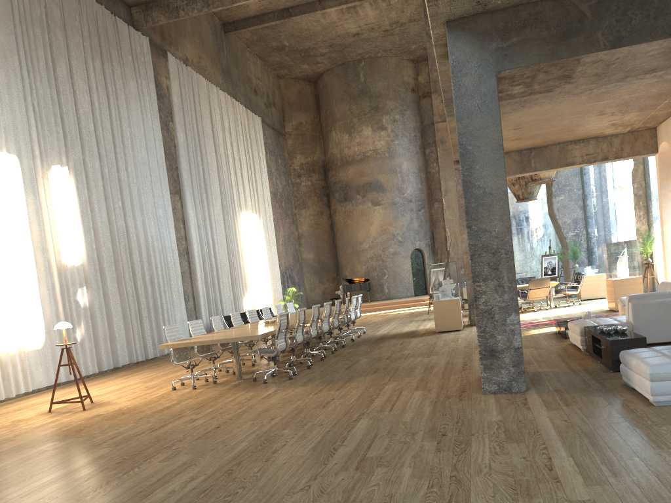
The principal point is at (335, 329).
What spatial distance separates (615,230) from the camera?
27.0 metres

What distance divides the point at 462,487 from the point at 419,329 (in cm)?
1097

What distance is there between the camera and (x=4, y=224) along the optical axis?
33.5ft

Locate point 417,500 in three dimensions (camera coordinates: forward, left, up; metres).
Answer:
(3.45, -0.49, -1.03)

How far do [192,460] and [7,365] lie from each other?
6746 mm

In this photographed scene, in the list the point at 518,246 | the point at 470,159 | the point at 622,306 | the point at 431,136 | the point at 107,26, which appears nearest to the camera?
the point at 470,159

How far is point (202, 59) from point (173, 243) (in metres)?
7.64

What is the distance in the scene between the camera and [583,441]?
13.7ft

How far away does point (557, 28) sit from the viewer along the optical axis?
221 inches

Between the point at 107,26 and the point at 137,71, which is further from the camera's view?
the point at 137,71

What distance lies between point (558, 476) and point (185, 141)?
53.7ft

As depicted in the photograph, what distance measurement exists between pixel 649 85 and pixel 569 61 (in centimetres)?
435

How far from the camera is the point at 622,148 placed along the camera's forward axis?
12475mm

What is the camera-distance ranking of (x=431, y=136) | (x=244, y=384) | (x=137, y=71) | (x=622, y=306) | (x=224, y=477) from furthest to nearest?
(x=431, y=136) > (x=137, y=71) > (x=622, y=306) > (x=244, y=384) > (x=224, y=477)

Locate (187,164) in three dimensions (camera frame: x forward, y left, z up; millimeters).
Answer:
(17318, 4463, 4973)

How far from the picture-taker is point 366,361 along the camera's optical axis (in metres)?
9.68

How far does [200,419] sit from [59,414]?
9.20 feet

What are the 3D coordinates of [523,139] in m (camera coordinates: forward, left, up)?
(11.83, -3.86, 3.91)

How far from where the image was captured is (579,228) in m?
18.8

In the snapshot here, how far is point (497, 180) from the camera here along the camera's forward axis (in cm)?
587

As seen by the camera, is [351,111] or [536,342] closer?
[536,342]

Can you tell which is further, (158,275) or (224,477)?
(158,275)

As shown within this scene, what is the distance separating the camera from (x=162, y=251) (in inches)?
607
